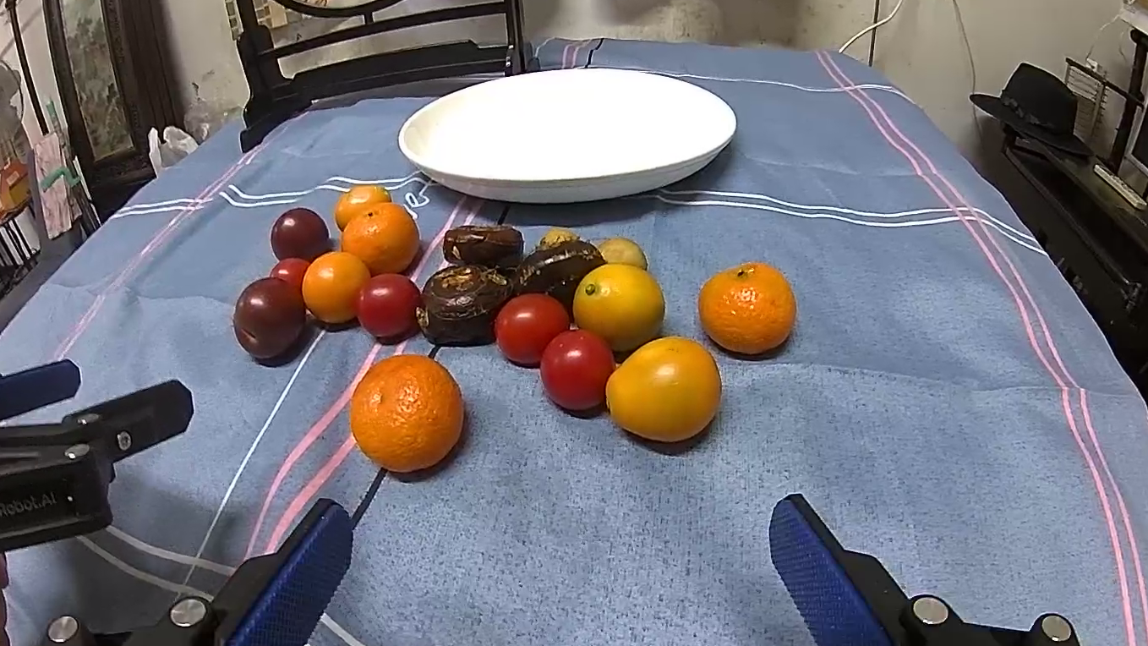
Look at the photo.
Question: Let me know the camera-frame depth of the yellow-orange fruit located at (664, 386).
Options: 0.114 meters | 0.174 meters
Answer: 0.174 meters

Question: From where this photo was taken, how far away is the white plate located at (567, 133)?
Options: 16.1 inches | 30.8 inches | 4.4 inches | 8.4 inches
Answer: 16.1 inches

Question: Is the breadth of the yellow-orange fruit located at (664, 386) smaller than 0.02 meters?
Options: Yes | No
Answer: No

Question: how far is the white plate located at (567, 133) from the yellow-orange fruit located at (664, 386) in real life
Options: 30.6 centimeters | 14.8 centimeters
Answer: 30.6 centimeters

